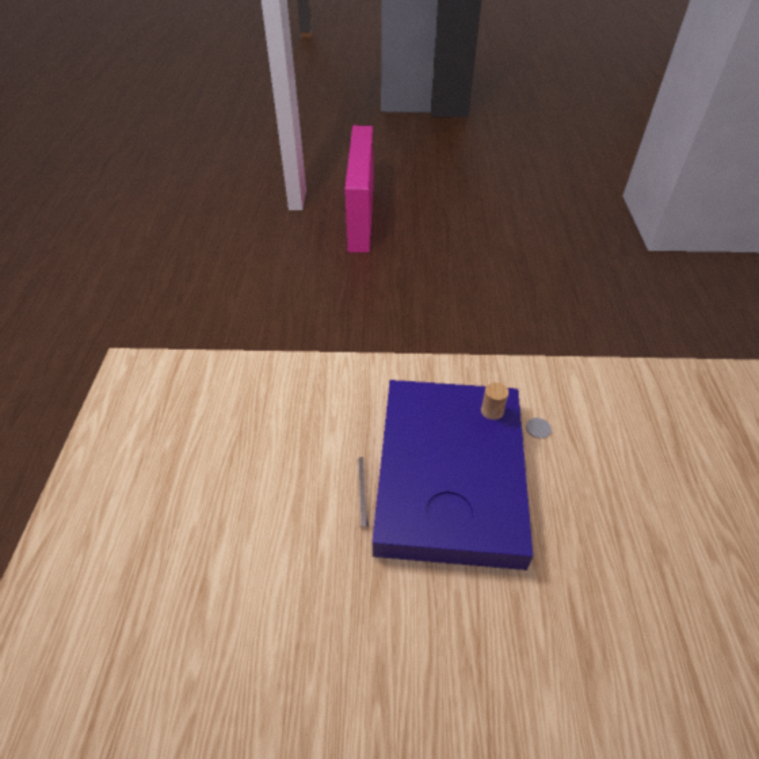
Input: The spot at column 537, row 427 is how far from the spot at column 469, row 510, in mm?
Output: 136
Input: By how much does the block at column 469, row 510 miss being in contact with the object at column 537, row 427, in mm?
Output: 10
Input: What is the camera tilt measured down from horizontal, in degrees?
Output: 48
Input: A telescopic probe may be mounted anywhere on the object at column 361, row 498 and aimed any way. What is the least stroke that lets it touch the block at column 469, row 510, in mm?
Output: 6
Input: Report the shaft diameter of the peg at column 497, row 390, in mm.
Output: 22
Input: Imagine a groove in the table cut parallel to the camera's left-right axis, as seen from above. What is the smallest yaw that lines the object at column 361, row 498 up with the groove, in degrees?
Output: 87
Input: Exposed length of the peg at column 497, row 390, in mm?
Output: 31
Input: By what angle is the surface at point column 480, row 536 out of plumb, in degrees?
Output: 90
